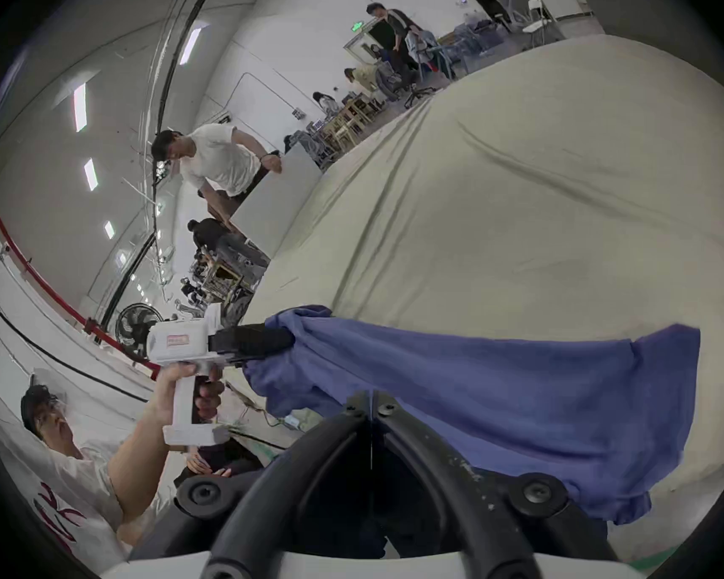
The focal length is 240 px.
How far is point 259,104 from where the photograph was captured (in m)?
5.964

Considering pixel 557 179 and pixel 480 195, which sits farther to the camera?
pixel 480 195

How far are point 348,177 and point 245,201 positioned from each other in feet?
1.793

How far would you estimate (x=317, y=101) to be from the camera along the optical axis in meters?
5.734

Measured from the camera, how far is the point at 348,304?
1.515 ft

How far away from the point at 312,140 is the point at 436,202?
5246 millimetres

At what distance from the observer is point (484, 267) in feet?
0.916

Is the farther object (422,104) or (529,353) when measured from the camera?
(422,104)

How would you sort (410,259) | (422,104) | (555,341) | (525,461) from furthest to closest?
(422,104)
(410,259)
(555,341)
(525,461)

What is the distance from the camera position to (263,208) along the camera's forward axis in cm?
116.6

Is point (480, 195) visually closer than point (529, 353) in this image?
No

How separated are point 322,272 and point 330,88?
24.471ft

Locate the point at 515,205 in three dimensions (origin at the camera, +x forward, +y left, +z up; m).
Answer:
(0.283, -0.219, 0.122)

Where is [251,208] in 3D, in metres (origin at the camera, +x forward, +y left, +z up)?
(1.103, 0.570, 0.410)

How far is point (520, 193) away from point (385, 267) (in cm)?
26.3

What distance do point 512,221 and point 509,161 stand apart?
15.4cm

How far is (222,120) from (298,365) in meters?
10.136

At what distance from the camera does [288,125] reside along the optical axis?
258.50 inches

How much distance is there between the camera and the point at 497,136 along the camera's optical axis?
1.280 feet

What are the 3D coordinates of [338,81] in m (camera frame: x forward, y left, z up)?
(5.077, 0.728, 5.853)

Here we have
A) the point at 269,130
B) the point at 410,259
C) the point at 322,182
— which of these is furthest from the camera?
the point at 269,130

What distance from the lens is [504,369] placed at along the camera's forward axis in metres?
0.192

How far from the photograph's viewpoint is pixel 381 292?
40.7 cm
